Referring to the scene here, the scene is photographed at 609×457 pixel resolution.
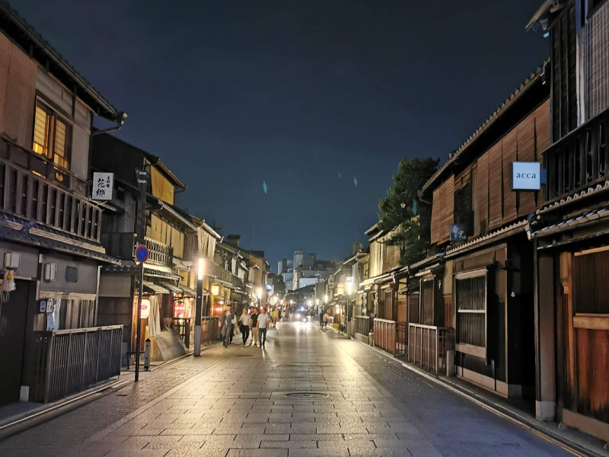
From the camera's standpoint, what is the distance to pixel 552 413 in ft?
36.7

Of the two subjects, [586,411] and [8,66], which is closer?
[586,411]

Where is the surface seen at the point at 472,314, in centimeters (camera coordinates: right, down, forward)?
(532, 272, 1730)

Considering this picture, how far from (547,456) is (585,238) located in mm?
3859

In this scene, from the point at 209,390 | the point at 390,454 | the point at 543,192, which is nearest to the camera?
the point at 390,454

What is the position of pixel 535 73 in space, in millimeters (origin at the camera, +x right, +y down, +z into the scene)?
(5445, -3651, 12852)

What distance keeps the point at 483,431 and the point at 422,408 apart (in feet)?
8.19

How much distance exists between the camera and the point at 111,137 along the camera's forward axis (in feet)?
90.6

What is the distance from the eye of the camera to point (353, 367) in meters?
22.0

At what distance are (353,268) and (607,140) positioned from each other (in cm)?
4781

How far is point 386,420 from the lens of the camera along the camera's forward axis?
444 inches

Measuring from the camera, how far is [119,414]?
459 inches

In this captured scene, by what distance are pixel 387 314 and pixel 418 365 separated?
44.2 feet

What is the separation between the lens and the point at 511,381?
46.4 feet

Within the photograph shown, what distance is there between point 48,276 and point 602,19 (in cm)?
1409

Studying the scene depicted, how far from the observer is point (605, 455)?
27.7ft

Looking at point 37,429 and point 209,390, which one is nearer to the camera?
point 37,429

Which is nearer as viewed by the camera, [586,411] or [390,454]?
[390,454]

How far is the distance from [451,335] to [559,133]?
923 centimetres

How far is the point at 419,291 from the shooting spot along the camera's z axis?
26203 mm

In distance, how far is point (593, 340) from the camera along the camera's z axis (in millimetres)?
10031

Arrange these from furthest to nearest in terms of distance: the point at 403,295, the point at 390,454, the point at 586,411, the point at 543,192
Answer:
the point at 403,295 → the point at 543,192 → the point at 586,411 → the point at 390,454

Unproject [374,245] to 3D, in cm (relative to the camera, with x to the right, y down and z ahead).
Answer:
(578, 142, 4522)
